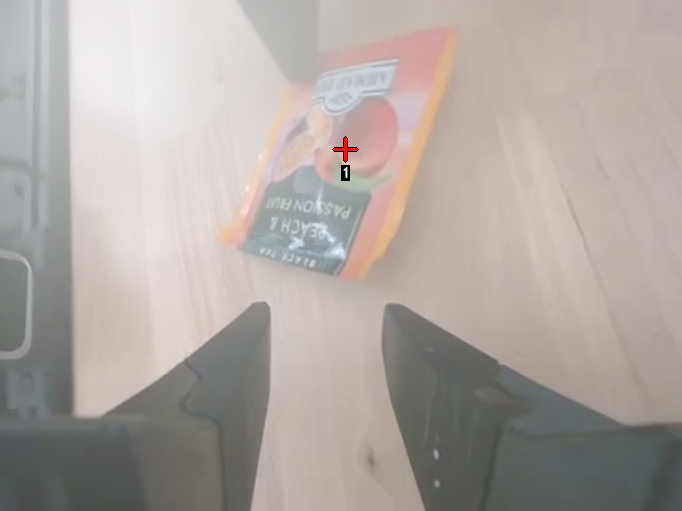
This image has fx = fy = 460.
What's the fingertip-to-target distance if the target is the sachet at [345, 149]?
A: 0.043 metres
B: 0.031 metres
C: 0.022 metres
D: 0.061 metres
D
